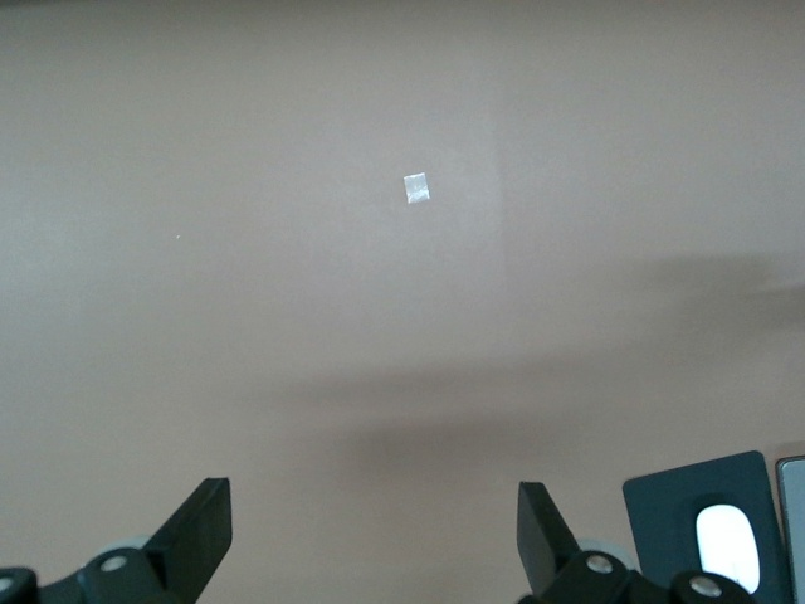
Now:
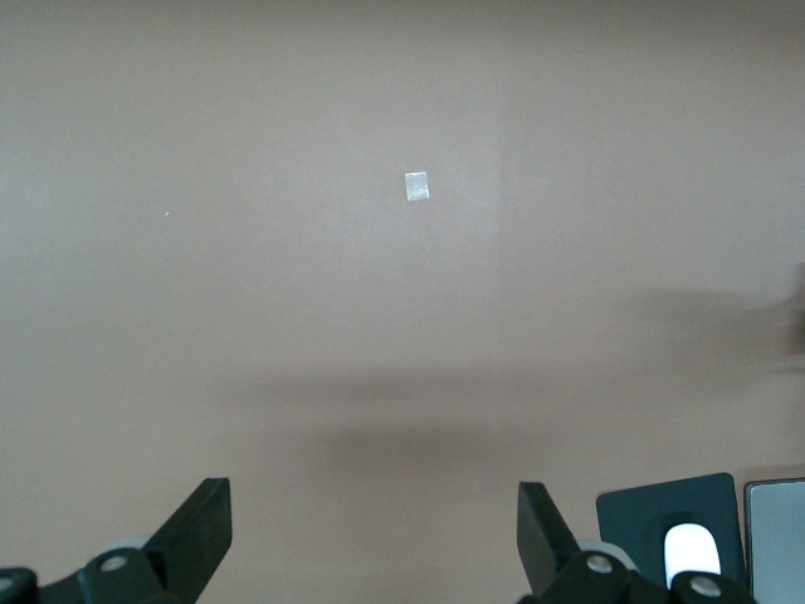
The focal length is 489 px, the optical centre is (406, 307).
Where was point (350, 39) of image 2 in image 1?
[339, 50]
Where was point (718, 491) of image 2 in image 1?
[749, 470]
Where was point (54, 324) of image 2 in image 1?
[83, 349]
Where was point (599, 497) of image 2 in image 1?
[625, 483]
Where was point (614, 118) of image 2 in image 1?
[609, 102]
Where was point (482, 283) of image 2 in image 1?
[489, 278]
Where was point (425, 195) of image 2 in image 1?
[426, 196]
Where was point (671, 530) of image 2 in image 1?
[702, 512]
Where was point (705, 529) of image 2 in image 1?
[738, 509]
